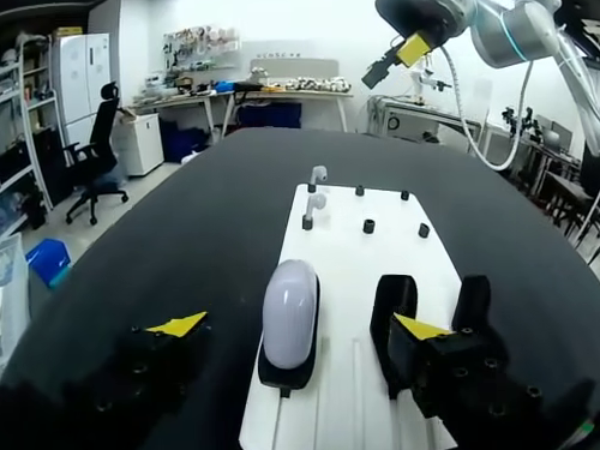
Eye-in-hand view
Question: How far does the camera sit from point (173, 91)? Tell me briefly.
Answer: Depth: 100.4 inches.

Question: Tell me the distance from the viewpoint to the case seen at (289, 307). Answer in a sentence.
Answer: I'd say 4.1 inches.

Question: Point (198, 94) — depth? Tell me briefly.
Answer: About 96.2 inches from the camera.

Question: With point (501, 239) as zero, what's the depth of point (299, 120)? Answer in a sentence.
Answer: It's 98.6 inches deeper.

